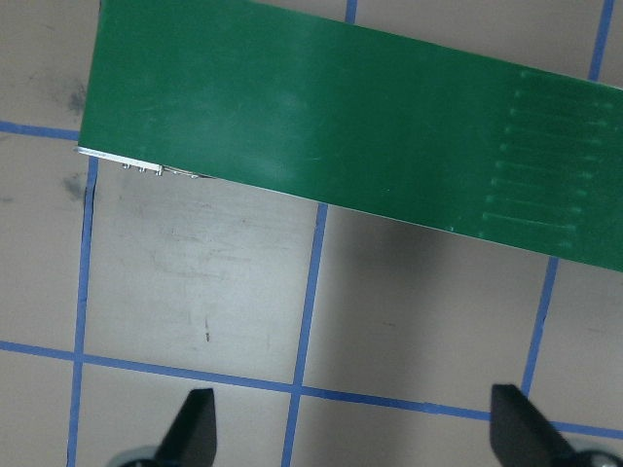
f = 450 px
Say whether pixel (562, 299) is located less than 0.7 metres from the camera that shot this.
yes

How far is pixel (227, 359) from me, looking through this camera? Roughly is fine. Tell me briefly.
It's about 0.49 metres away.

Find the depth of pixel (467, 87). Roughly is fine. Tell me briefly.
0.38 metres, roughly.

please estimate depth for pixel (533, 64)
Roughly is fine. Tell me briefly.
Its depth is about 0.44 metres.

How far into the scene is pixel (261, 203), counting from the camera? Roughly is fine. Tell me briefly.
About 0.47 metres.

